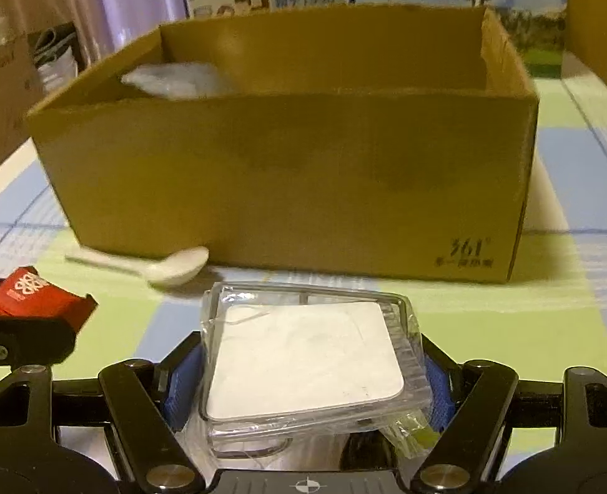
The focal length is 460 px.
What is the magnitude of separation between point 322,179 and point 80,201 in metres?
0.19

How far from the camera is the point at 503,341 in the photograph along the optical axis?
0.25 meters

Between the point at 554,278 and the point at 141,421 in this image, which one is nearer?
the point at 141,421

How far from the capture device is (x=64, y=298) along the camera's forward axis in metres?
0.17

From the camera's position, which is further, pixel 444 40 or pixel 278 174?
pixel 444 40

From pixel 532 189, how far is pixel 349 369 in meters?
0.31

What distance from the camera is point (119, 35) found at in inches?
59.06

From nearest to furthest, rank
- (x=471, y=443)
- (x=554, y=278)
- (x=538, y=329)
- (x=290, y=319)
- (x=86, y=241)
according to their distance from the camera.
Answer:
(x=471, y=443) → (x=290, y=319) → (x=538, y=329) → (x=554, y=278) → (x=86, y=241)

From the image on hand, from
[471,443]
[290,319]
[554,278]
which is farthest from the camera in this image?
[554,278]

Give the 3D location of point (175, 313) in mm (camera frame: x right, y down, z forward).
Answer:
(-86, 45, 305)

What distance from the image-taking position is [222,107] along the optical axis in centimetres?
24.6

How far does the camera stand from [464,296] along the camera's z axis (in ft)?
0.94

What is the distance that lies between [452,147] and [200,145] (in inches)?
5.63

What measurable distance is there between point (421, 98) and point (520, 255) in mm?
151

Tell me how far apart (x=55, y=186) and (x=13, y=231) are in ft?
0.45

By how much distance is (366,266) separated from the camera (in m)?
0.30

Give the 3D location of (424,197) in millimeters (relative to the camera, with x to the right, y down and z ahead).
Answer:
(68, -27, 256)

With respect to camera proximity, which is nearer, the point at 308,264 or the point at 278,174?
the point at 278,174

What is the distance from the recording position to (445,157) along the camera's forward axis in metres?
0.23

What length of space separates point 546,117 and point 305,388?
46.4 centimetres

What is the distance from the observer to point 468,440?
6.6 centimetres

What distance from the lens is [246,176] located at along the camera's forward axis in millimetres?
274

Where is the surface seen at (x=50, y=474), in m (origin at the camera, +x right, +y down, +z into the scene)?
(-0.035, 0.032, 0.053)
